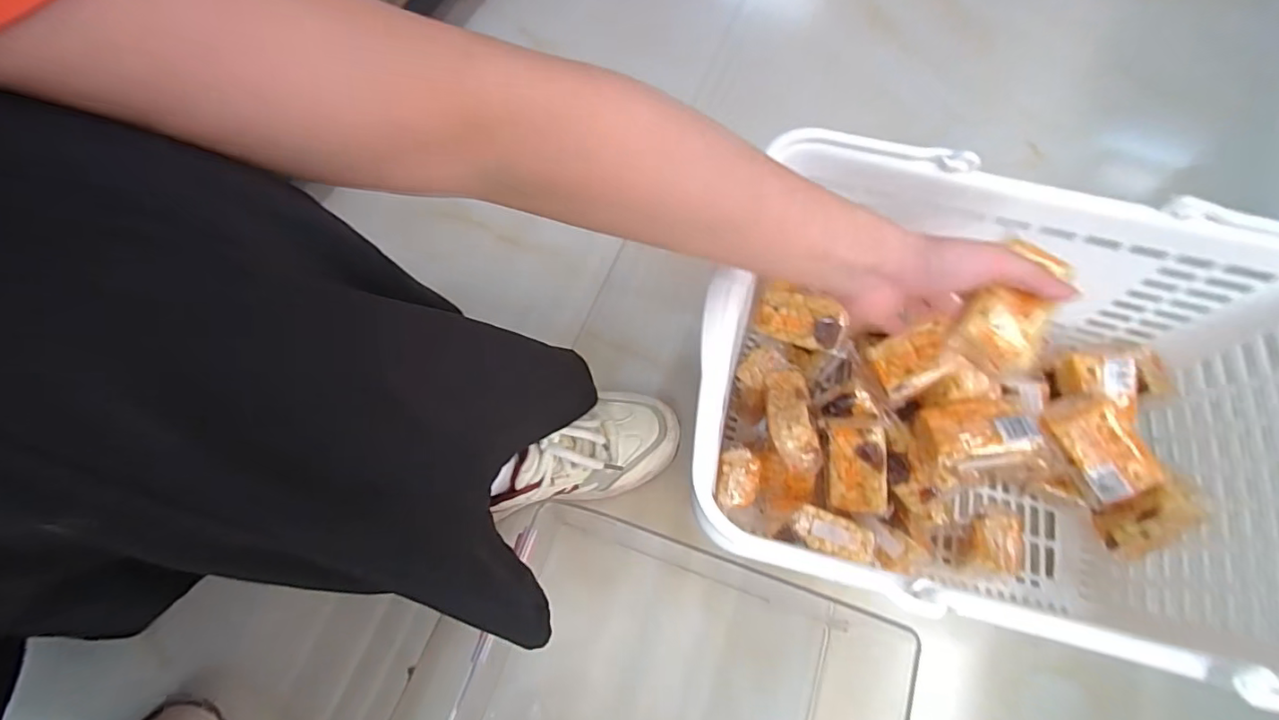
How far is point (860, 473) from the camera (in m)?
0.44
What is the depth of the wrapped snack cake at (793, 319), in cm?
48.9
